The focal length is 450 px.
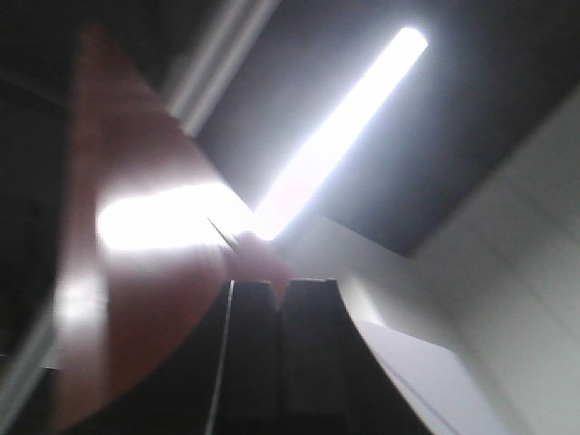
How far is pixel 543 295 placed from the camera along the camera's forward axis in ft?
7.23

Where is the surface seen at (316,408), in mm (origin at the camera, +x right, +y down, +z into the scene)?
(6, 34, 73)

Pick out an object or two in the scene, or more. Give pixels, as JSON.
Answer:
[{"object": "bright ceiling light", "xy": [344, 127]}]

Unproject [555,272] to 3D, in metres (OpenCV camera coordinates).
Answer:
(1.332, 0.363, 2.185)

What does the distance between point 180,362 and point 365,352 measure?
3.5 cm

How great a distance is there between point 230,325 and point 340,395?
0.03 metres

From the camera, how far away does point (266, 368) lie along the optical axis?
0.08 m

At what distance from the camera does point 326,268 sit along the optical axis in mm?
2197

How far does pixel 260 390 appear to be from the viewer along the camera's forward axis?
7.9 cm

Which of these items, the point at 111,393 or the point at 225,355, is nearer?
the point at 225,355

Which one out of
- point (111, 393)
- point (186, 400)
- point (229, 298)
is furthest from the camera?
point (111, 393)

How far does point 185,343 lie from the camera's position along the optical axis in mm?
89

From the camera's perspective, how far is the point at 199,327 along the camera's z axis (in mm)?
95

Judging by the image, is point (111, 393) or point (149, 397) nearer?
point (149, 397)

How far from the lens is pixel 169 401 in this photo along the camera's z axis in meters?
0.07

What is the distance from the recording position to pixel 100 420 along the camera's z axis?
6.9cm

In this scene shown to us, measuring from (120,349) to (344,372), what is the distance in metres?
0.15

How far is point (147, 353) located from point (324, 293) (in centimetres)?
13.2
